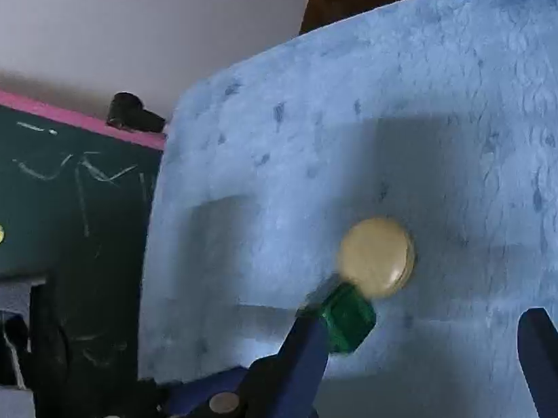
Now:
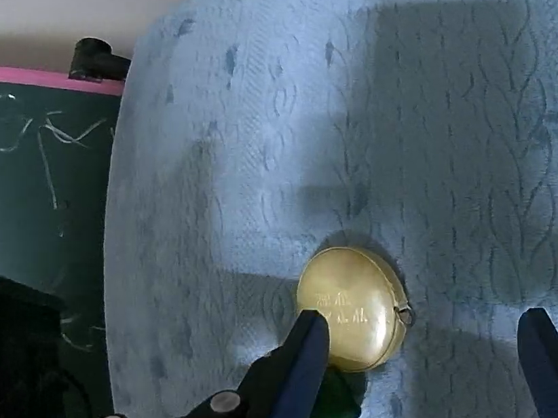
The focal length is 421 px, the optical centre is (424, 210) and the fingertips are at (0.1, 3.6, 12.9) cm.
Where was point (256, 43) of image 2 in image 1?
[299, 103]
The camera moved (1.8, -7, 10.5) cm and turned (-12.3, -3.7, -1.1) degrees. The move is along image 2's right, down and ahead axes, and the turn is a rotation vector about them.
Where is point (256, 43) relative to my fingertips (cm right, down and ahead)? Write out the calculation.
Match in image 1: (299, 103)
Lens distortion: too large to triangulate
Estimated depth ≈ 23.4 cm
Right of the camera ≈ -10.6 cm
Down from the camera ≈ -10.5 cm
From the fingertips = (right, down, depth) − fingertips = (-10.6, -10.5, 23.4) − (0.1, 3.6, 12.9) = (-10.7, -14.1, 10.5) cm
Between the fingers? no
